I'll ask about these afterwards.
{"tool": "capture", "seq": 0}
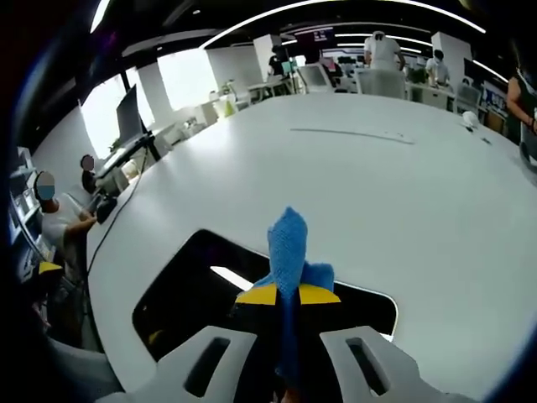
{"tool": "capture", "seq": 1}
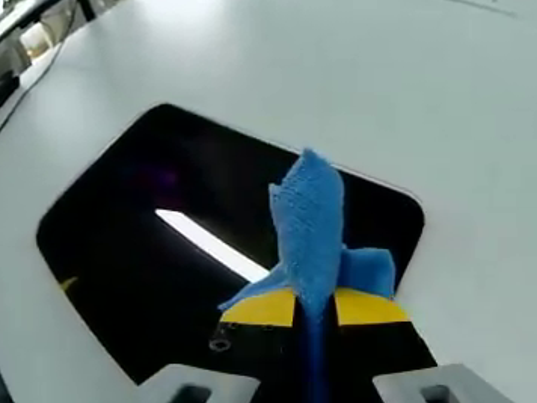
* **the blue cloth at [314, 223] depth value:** 11.2 cm.
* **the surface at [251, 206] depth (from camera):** 17.5 cm.
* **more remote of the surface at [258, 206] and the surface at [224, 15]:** The surface at [224, 15].
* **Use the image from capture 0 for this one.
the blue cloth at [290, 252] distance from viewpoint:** 11.0 cm.
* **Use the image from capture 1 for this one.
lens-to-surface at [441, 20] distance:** 25.9 cm.
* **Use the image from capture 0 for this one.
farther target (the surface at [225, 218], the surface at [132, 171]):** The surface at [132, 171].
